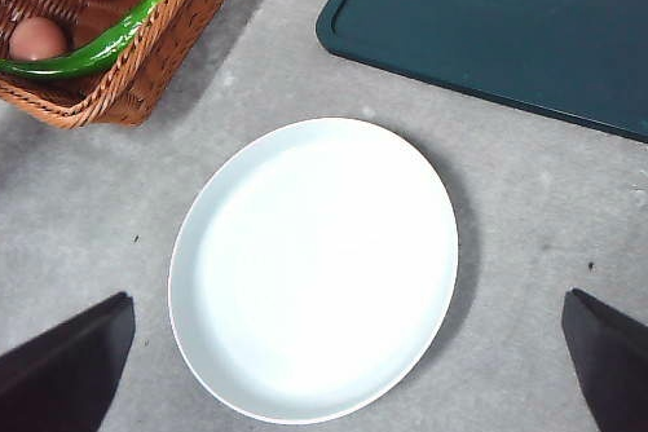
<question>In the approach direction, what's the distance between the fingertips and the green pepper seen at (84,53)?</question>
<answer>35.4cm</answer>
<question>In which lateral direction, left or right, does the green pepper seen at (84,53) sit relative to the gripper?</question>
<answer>left</answer>
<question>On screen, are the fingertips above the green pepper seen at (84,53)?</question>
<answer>no</answer>
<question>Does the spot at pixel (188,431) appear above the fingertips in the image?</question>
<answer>no</answer>
